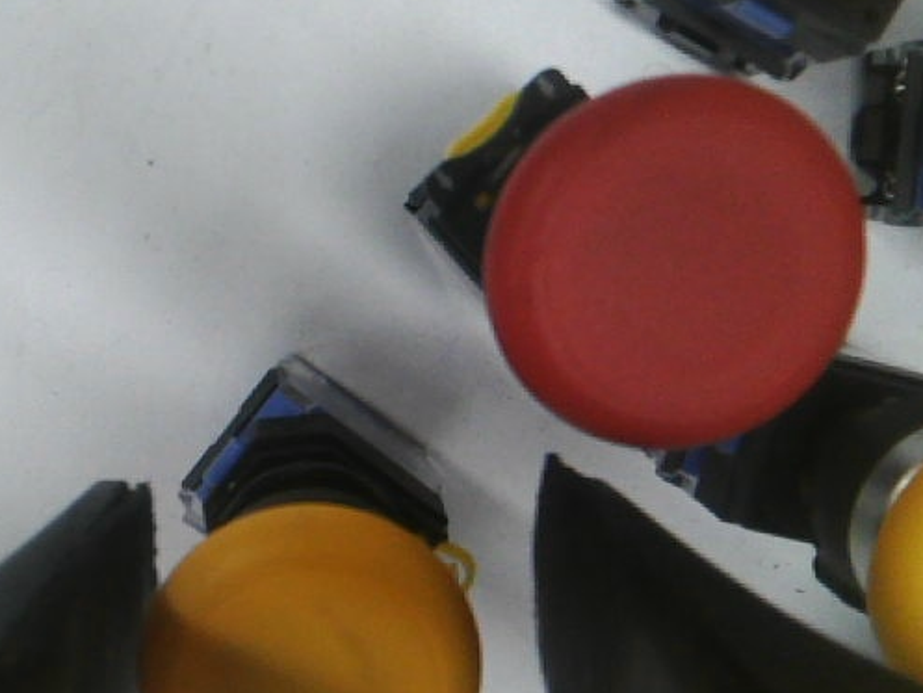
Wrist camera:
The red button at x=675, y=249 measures 3.8 cm across.
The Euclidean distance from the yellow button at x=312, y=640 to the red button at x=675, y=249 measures 5.6 cm.
